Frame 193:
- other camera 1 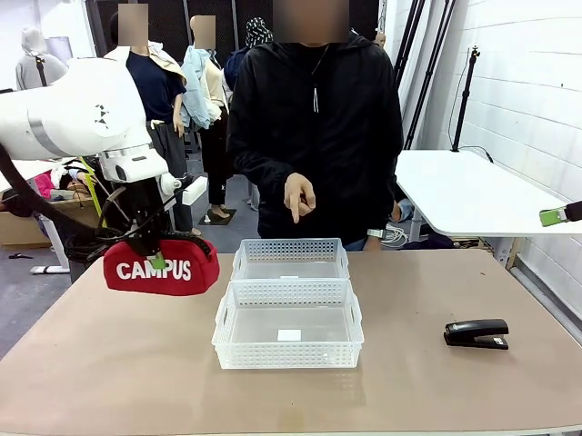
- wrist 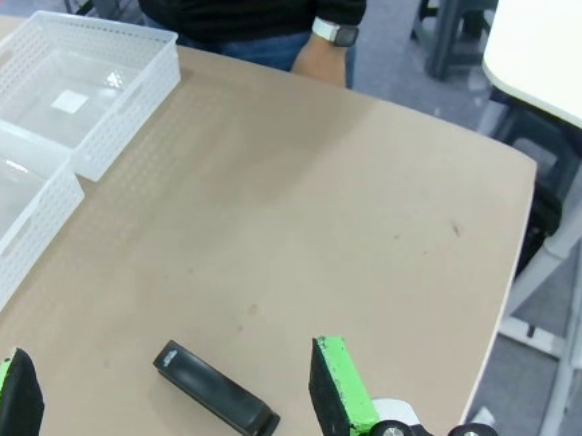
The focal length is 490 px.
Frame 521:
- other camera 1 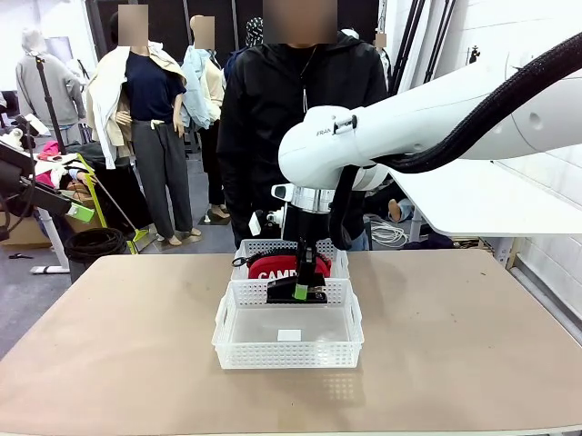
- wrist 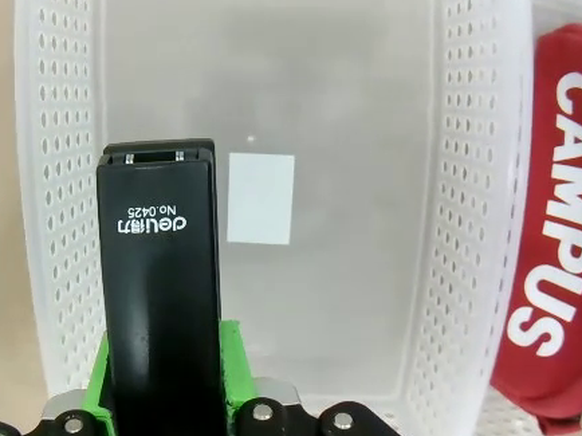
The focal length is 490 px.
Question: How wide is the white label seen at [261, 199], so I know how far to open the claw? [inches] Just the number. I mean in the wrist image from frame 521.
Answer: 1.4

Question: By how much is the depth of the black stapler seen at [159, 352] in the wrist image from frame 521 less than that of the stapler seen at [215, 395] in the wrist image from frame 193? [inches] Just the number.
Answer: 10.9

